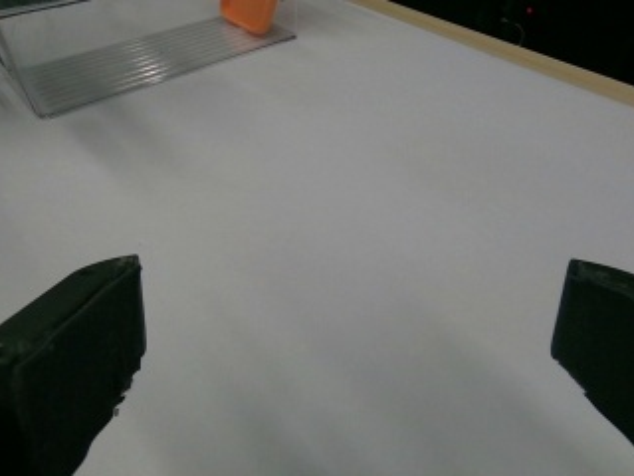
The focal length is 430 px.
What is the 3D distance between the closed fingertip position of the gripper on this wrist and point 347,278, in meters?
0.109

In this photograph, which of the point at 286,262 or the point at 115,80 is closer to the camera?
the point at 286,262

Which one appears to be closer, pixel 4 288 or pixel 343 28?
pixel 4 288

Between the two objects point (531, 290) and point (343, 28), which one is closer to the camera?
point (531, 290)

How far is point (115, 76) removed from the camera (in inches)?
14.02

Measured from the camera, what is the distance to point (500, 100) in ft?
1.163

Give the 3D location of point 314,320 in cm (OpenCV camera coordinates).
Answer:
(-0.2, 3.9, 20.3)

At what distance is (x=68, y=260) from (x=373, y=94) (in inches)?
10.12

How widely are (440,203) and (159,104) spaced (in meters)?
0.227

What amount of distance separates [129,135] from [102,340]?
0.878 feet

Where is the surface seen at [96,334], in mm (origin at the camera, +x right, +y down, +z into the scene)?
(-36, 16, 69)

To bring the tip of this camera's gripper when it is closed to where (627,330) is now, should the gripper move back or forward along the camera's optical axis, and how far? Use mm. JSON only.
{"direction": "back", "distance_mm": 40}

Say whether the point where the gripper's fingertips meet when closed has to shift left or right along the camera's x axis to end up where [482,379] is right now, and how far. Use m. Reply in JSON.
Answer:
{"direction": "right", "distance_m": 0.064}

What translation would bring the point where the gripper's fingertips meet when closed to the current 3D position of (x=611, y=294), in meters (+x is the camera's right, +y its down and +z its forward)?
(0.045, 0.003, -0.037)

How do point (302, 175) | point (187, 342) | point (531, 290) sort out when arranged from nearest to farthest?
point (187, 342), point (531, 290), point (302, 175)

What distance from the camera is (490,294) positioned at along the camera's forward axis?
0.216 metres

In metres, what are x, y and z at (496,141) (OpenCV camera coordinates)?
(0.128, -0.069, 0.311)

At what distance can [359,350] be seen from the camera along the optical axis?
0.632 ft

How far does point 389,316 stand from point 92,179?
7.95 inches

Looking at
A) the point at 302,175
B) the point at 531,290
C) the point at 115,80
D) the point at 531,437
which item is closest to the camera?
the point at 531,437

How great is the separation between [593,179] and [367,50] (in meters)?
0.234

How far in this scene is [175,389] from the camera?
17.7cm

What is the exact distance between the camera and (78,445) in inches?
2.58

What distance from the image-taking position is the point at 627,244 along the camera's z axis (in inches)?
9.57

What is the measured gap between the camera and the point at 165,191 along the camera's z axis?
0.862 ft

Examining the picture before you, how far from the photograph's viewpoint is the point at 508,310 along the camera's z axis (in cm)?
21.0

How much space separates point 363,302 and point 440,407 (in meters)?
0.058
